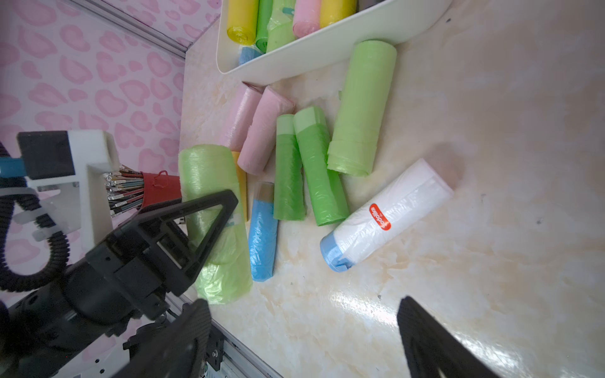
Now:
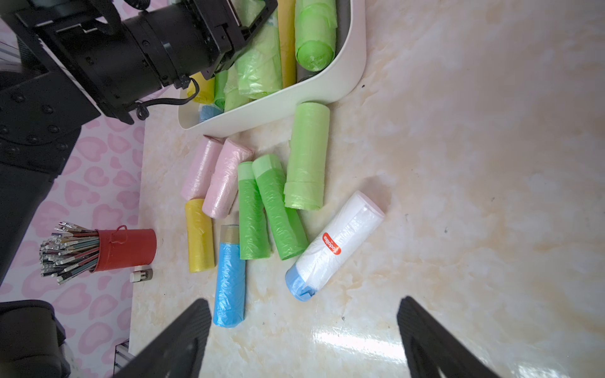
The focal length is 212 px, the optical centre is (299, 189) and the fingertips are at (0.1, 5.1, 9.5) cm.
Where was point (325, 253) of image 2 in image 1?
[371, 226]
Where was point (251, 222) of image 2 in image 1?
[287, 181]
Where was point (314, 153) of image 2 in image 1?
[371, 108]
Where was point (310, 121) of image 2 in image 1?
[370, 65]
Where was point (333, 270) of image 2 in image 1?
[377, 246]
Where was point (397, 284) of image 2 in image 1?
[454, 274]
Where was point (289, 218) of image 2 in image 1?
[330, 182]
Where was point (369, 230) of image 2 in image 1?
[431, 208]
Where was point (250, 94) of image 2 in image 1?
[297, 31]
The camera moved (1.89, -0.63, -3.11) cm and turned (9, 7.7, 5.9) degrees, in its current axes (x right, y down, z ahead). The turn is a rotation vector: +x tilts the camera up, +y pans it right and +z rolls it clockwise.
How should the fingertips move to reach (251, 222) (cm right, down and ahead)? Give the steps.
In image 1: (287, 181)
Lens distortion: small
With the camera's turn undone = (287, 181) rotated by (-9, -7.7, -5.9) degrees = (259, 217)
Parallax in x = 259 - 251 = 8 px, too small to triangulate
Depth by eye: about 33.3 cm
Right of the camera: about -7.6 cm
Down from the camera: about 4.7 cm
Offset = (right, down, depth) - fingertips = (-7.6, 4.7, 33.3) - (0.1, 5.1, 9.5) = (-7.7, -0.4, 23.8) cm
Would the fingertips close on that exact spot? no
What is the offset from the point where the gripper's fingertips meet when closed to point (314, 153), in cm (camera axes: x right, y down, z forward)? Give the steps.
In image 1: (371, 108)
Lens distortion: small
With the camera's turn undone = (371, 108) rotated by (-9, -7.7, -5.9) degrees = (332, 141)
Parallax in x = 332 - 314 = 18 px
Pixels from centre = 332 - 299 = 33 px
Depth = (focal length * move right - pixels from centre * move ahead) / parallax = (212 * 1.89 - 33 * (-3.11)) / 18 = (400.68 - (-102.63)) / 18 = 503.31 / 18 = 28.0 cm
Right of the camera: about 2.0 cm
Down from the camera: about -4.4 cm
Offset = (right, down, depth) - fingertips = (2.0, -4.4, 28.0) - (0.1, 5.1, 9.5) = (1.9, -9.5, 18.5) cm
Would the fingertips close on that exact spot? no
